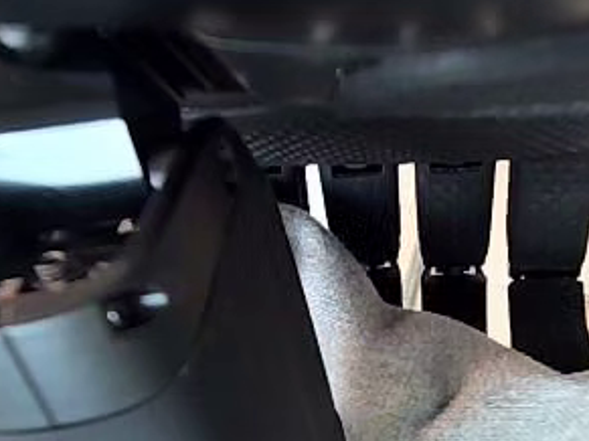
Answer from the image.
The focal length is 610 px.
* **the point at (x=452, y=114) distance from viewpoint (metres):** 0.055
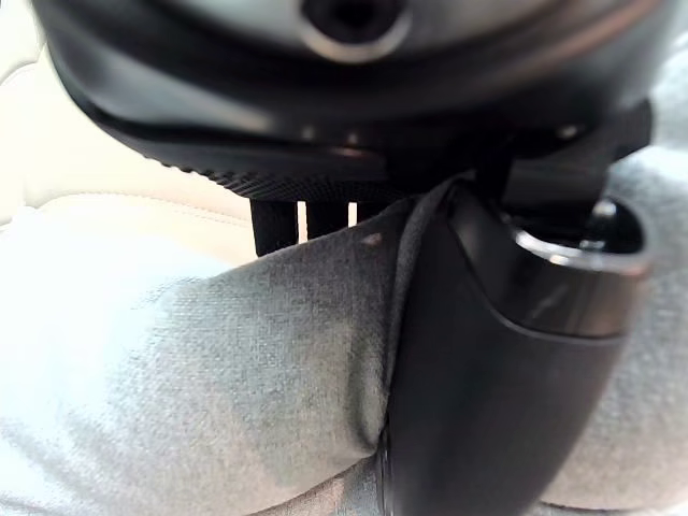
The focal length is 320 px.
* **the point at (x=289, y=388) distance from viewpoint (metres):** 0.065
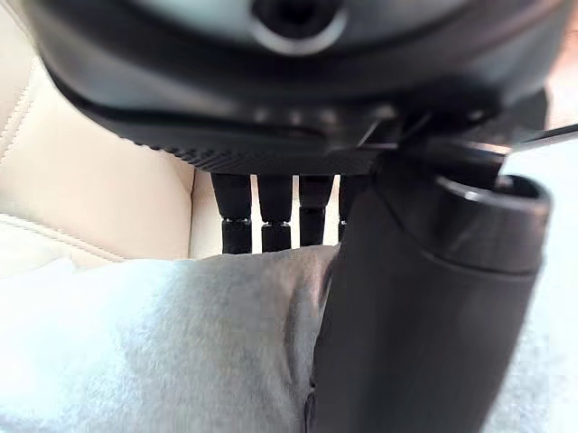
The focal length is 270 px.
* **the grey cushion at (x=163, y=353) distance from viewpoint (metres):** 0.082
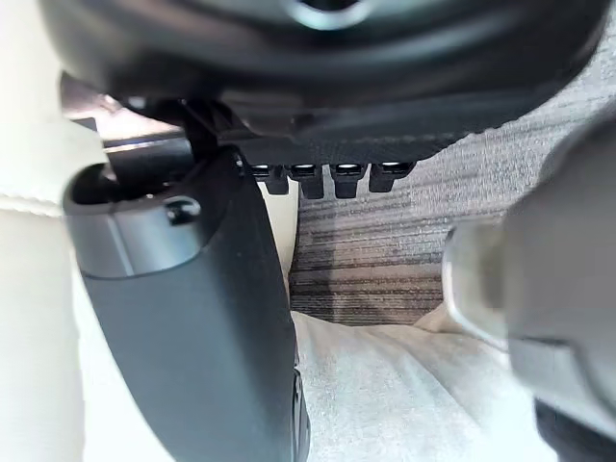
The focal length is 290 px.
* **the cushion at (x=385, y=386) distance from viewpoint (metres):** 0.209
